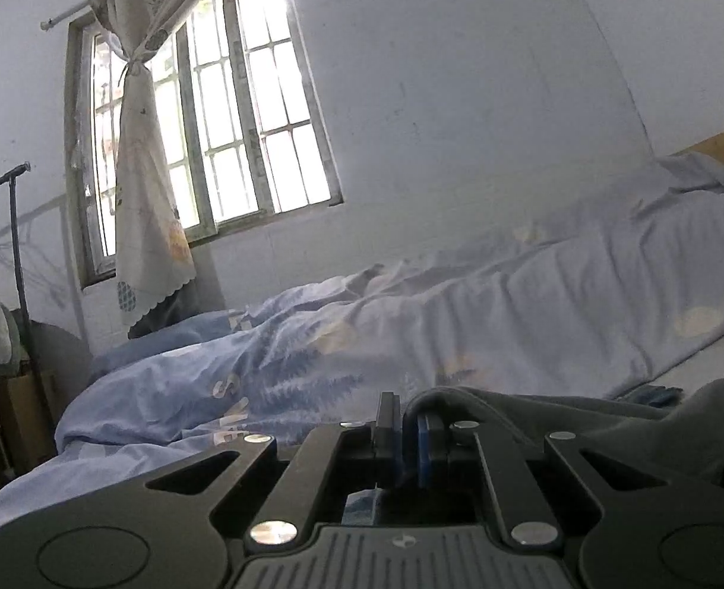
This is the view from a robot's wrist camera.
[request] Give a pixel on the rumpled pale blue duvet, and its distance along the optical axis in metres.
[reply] column 499, row 331, 0.749 meters
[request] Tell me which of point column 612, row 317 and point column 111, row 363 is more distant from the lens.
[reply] Point column 111, row 363.
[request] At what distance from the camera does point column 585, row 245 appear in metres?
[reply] 0.863 meters.
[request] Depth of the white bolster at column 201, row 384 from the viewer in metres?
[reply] Not in this picture.
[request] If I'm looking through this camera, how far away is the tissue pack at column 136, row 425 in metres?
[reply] No tissue pack in this image.
